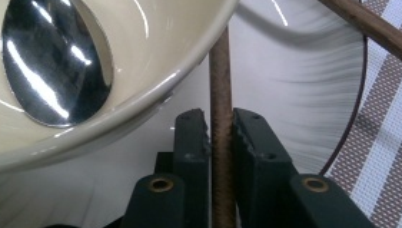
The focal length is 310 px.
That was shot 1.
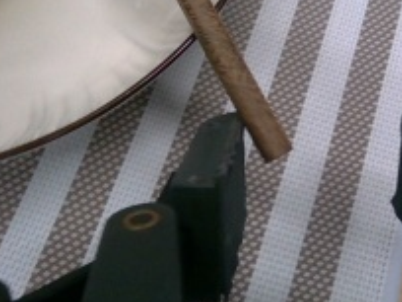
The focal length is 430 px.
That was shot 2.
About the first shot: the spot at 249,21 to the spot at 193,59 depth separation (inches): 3
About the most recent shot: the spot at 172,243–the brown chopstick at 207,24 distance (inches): 2
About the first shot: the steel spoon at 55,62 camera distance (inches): 4
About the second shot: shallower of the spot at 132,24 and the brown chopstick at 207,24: brown chopstick at 207,24
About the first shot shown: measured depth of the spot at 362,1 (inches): 7
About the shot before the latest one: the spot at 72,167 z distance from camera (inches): 4
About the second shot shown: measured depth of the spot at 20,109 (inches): 5
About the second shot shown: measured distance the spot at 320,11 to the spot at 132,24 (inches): 2
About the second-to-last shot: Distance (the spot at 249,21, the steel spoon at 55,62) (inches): 3
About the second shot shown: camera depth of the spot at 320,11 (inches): 5
